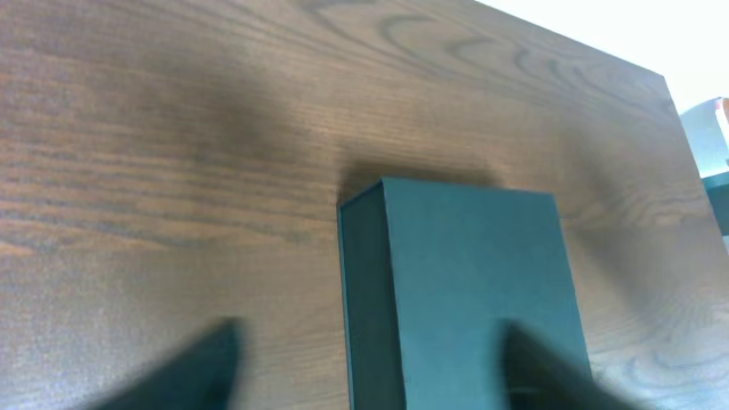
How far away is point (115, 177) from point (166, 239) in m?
0.056

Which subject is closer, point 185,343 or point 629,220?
point 185,343

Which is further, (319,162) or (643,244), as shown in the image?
(643,244)

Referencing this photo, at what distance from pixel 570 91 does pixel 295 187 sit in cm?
52.5

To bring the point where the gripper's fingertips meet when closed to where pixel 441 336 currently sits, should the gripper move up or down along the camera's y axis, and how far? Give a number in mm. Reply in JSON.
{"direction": "down", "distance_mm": 58}

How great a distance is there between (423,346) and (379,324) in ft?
0.113

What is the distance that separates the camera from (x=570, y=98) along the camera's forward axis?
0.608m

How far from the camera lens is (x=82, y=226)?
24.1 centimetres

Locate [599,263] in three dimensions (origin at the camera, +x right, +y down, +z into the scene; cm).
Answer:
(33.0, 8.3, 52.2)

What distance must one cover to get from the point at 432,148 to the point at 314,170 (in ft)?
0.487

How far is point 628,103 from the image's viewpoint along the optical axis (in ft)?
2.361

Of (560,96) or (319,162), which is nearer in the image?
(319,162)

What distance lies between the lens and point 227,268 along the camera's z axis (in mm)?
279

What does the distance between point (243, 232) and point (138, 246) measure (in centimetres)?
7.1

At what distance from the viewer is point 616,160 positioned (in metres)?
0.632

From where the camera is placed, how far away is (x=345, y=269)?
322 millimetres

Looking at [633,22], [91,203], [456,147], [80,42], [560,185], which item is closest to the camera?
[91,203]

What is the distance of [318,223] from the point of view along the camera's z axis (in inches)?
12.81

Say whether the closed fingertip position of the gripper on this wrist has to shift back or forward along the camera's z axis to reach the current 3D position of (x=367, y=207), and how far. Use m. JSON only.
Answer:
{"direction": "forward", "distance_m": 0.196}

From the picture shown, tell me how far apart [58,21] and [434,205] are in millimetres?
308

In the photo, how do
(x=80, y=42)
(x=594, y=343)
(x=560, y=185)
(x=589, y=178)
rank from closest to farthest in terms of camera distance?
(x=80, y=42)
(x=594, y=343)
(x=560, y=185)
(x=589, y=178)

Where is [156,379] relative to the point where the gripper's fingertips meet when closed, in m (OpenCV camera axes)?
(-0.035, -0.004, -0.033)

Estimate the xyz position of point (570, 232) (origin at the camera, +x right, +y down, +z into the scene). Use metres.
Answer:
(0.278, 0.038, 0.506)

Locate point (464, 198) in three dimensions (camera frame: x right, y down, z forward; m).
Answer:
(0.079, -0.005, 0.304)

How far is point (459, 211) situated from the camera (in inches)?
11.76

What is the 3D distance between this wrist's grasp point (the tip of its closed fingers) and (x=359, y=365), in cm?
21.7

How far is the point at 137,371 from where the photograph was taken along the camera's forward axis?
9.26 inches
